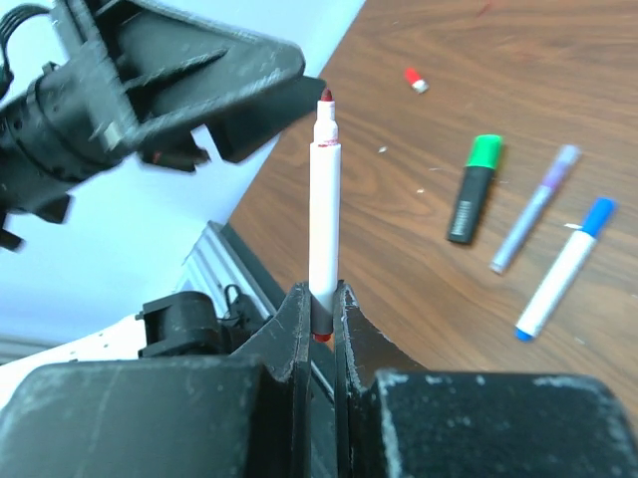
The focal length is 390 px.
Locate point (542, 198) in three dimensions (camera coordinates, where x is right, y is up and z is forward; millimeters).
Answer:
(176, 38, 318)

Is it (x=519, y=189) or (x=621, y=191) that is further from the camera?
(x=519, y=189)

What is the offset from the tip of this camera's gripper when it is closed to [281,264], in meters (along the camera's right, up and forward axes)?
(-0.060, -0.008, 0.381)

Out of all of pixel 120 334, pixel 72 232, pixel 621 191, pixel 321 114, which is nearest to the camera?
pixel 321 114

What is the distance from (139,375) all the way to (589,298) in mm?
324

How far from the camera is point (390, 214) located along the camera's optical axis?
432 millimetres

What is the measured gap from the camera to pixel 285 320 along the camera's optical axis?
0.338 feet

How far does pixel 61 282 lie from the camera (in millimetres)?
608

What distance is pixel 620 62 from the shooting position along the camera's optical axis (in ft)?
1.053

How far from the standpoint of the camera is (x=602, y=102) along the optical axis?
320 millimetres

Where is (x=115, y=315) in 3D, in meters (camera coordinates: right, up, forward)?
(-0.373, -0.124, 0.686)

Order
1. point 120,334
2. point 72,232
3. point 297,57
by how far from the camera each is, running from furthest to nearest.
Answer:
point 72,232 > point 120,334 > point 297,57

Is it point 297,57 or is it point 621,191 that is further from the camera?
point 621,191

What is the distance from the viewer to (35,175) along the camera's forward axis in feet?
0.713

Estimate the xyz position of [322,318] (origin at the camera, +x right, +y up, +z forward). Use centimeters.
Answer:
(-0.1, -2.4, 12.8)

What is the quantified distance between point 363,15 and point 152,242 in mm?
498

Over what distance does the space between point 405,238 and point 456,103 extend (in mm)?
159

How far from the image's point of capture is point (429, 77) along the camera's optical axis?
0.461 m

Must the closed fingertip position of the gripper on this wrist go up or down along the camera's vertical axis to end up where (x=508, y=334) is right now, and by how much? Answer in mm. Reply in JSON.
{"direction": "down", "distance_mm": 53}

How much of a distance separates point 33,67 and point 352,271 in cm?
45.2

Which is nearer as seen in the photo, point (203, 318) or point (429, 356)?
point (429, 356)

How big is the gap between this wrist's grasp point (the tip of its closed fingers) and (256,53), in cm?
11.1

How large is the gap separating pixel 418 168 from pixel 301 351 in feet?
1.224

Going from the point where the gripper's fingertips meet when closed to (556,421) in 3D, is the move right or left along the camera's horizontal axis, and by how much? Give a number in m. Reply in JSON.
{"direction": "right", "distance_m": 0.020}

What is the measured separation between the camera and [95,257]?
0.620 m

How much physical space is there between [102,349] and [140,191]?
30.8cm

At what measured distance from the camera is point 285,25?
59.0cm
